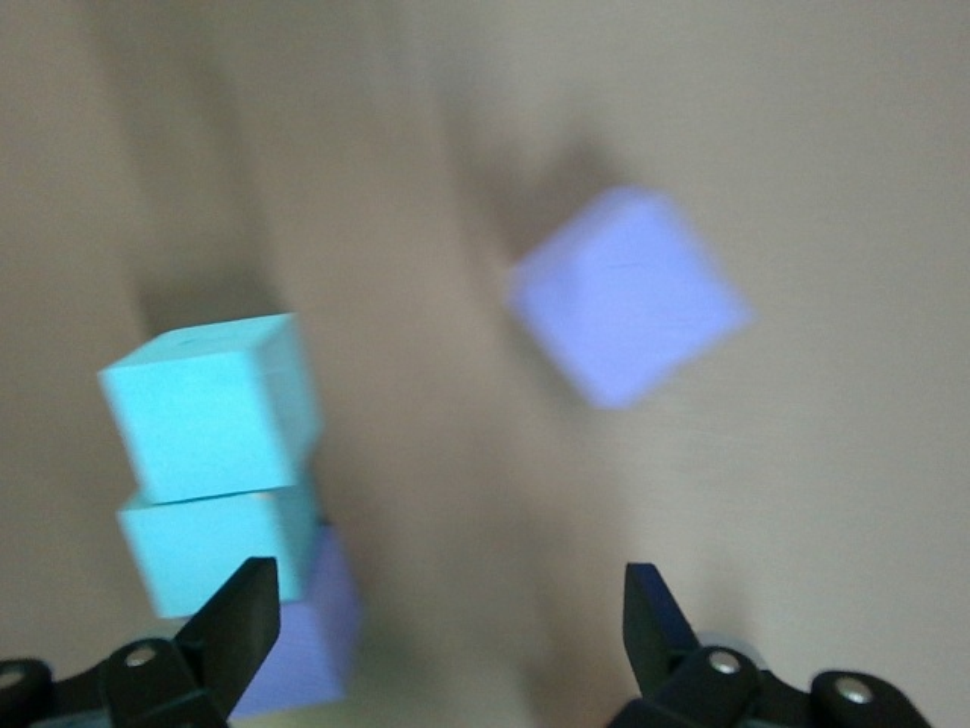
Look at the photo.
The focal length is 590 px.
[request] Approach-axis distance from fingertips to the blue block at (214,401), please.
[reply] 8cm.
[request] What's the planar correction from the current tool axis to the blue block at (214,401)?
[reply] 10cm left, then 4cm up.
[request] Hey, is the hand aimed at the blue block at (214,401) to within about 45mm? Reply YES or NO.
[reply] NO.
